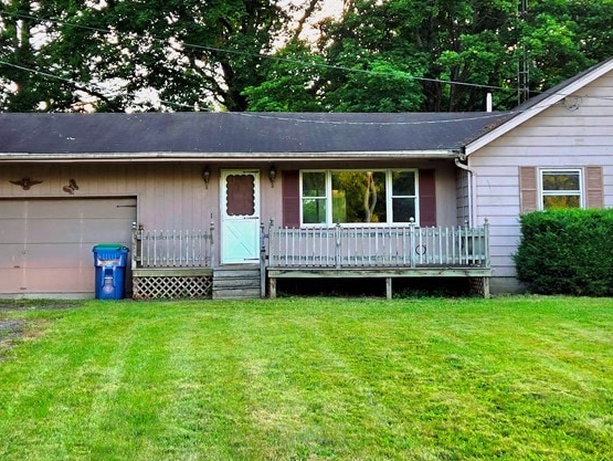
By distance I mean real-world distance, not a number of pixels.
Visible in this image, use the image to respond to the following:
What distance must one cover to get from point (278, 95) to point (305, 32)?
175 inches

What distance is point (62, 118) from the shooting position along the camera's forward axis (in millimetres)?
15452

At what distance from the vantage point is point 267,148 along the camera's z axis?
522 inches

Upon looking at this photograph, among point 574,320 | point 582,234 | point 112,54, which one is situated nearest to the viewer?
point 574,320

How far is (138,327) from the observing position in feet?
27.8

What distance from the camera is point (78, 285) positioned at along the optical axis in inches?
527

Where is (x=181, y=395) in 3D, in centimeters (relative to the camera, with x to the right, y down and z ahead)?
(-95, 124, 512)

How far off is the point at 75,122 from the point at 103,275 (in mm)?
4434

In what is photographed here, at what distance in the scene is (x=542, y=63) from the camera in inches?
811

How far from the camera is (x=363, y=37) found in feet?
70.1

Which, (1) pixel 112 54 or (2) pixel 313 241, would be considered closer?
(2) pixel 313 241

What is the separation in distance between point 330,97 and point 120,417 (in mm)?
17309

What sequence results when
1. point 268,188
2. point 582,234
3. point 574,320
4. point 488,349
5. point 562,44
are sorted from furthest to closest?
point 562,44 → point 268,188 → point 582,234 → point 574,320 → point 488,349

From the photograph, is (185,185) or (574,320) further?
(185,185)

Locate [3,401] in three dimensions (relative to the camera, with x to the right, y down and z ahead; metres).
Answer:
(-2.23, 1.25, 4.99)

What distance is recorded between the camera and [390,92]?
66.3 ft

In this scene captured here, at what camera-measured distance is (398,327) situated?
8.17 m

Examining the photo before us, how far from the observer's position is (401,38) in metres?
21.3

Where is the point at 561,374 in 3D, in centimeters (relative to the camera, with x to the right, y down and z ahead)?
(218, 121, 561)

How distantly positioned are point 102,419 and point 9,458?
29.3 inches

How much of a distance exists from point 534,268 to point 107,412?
9.29 m

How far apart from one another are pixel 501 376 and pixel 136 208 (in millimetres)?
9539

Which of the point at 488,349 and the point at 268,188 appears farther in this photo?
the point at 268,188
